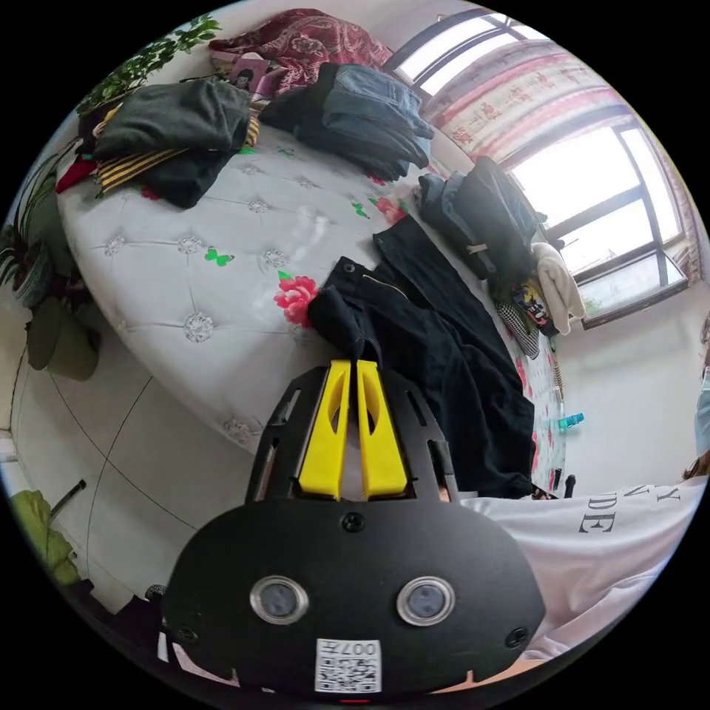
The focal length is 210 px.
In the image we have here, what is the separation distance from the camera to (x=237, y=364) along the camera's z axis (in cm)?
20.1

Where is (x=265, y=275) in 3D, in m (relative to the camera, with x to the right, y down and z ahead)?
(-0.128, -0.115, 0.250)

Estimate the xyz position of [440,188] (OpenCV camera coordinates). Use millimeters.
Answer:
(266, -575, 517)

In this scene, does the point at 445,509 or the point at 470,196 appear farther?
the point at 470,196

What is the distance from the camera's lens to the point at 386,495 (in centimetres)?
6.1

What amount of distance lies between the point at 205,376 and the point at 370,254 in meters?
0.353

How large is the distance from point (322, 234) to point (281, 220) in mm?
76

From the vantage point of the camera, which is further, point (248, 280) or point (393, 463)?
point (248, 280)

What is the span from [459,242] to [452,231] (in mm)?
57

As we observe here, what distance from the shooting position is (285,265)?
0.271 meters

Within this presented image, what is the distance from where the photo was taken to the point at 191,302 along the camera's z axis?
0.613 ft

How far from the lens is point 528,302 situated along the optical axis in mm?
650

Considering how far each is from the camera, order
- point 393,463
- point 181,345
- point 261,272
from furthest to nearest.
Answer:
1. point 261,272
2. point 181,345
3. point 393,463

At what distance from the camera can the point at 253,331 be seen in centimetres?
22.0

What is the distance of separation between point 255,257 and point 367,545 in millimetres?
319

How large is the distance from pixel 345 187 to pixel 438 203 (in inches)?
12.11

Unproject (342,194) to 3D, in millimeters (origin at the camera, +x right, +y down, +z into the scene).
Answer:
(-42, -392, 397)

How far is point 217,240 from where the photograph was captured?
217 mm

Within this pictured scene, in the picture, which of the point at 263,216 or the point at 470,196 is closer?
the point at 263,216

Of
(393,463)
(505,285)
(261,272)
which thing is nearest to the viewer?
(393,463)

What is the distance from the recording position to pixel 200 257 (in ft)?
0.659

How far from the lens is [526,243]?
53.1 cm

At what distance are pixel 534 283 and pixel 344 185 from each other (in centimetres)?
75.0
